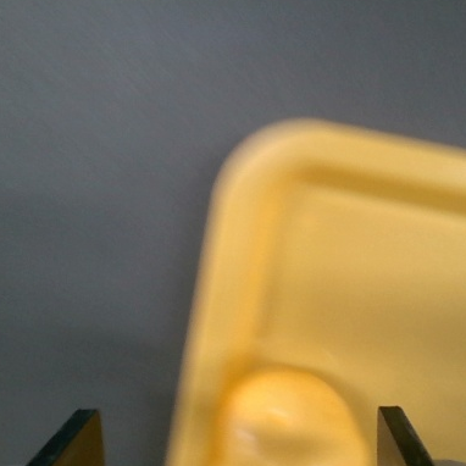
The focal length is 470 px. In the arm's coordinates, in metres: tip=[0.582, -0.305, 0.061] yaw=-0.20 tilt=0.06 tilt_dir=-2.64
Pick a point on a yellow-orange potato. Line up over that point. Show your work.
Yellow-orange potato: pixel (279, 455)
Where the gripper would land: (251, 392)
Gap right in the image ≈ 0.012 m
Gap up in the image ≈ -0.024 m
Image right, in the arm's axes = (cos(yaw), sin(yaw)) = (cos(-0.20), sin(-0.20)) = (0.980, -0.199)
Image up, in the arm's axes = (-sin(yaw), cos(yaw)) = (0.199, 0.980)
Move = gap right * image right + gap up * image up = 0.012 * (0.980, -0.199) + (-0.024) * (0.199, 0.980) = (0.007, -0.026) m
Goal = tip + move = (0.582, -0.305) + (0.007, -0.026) = (0.589, -0.331) m
Distance to move = sqrt(0.007^2 + (-0.026)^2) = 0.027 m
Already lined up (within 0.02 m)? 0.027 >= 0.02, so no
